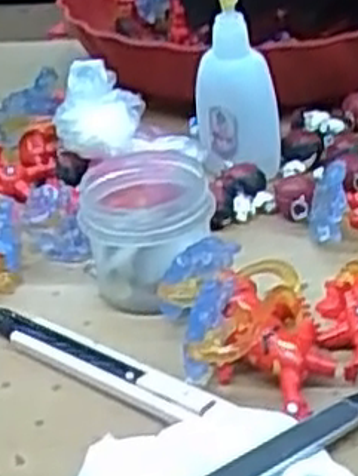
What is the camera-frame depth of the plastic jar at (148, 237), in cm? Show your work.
Opposite edges: (146, 151), (146, 314)
Real size across the view ≈ 6.6 cm
Size in pixels = 314 - 151 = 163 px
Focal length ≈ 1000 px
Depth = focal length · real size / size in pixels = 1000 · 6.6 / 163 = 40.5 cm
